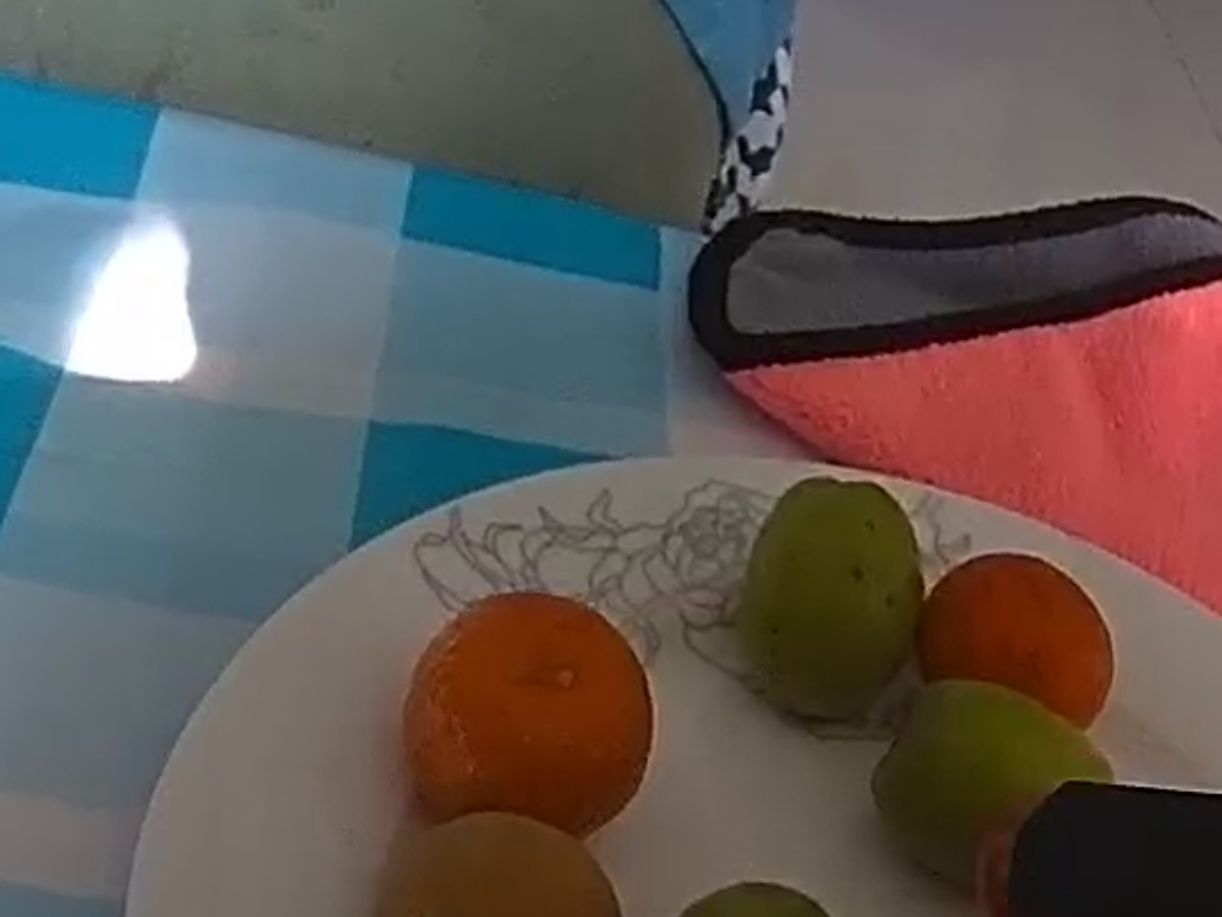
<question>In a 1x2 grid whose cells are indexed by increasing x, which cell contains the green fruit at (833, 591), column 0 or column 1?</question>
<answer>column 1</answer>
<question>With 12 o'clock as straight ahead, which is closer to the direction of the green fruit at (833, 591) for a viewer at the camera looking where it looks: 9 o'clock or 3 o'clock?</question>
<answer>3 o'clock</answer>
